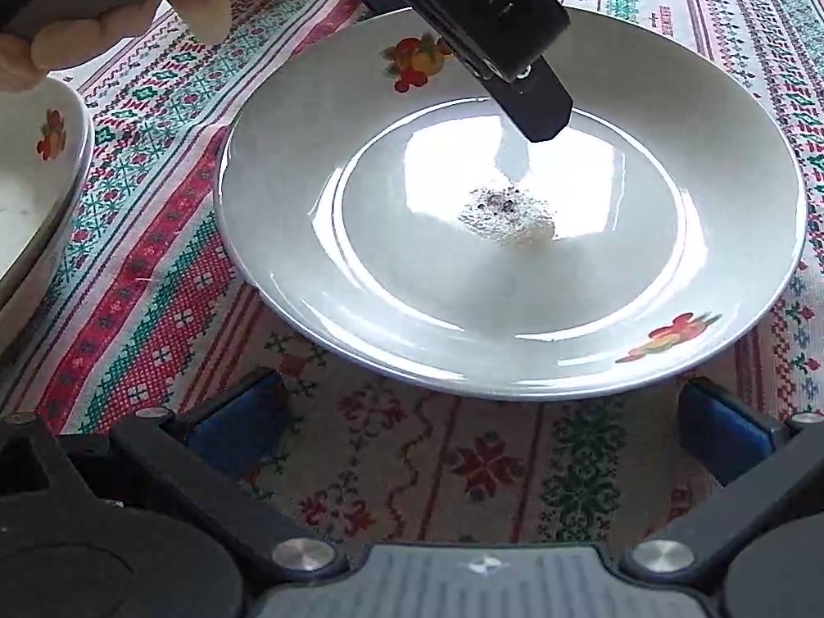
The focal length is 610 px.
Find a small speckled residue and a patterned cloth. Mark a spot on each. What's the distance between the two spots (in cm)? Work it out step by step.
Small speckled residue: pixel (507, 216), depth ≈ 19.9 cm
Patterned cloth: pixel (147, 316), depth ≈ 17.0 cm
Gap in the image plane ≈ 11.7 cm
Depth gap = 19.9 - 17.0 = 2.9 cm
Total distance = √(gap in the image plane² + depth gap²) = √(11.7² + 2.9²) = 12.1 cm
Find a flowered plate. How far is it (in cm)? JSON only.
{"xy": [29, 143], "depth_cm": 20.1}
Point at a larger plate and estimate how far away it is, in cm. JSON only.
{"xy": [453, 253], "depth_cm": 18.9}
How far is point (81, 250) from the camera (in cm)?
18.7
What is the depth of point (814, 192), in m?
0.218
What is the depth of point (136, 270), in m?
0.181
